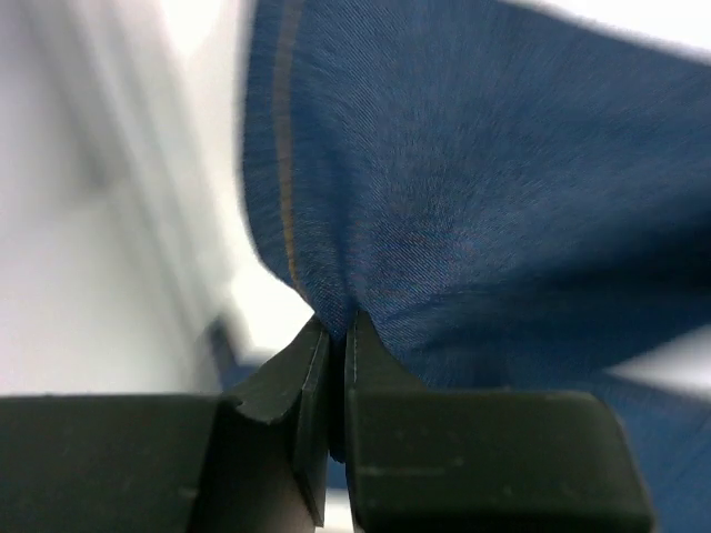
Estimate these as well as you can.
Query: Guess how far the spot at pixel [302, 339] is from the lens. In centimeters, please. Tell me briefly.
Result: 11.2 cm, roughly.
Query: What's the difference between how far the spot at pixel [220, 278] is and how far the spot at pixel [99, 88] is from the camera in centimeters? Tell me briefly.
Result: Something like 4.3 cm.
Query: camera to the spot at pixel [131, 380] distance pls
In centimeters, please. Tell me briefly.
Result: Around 30.2 cm.
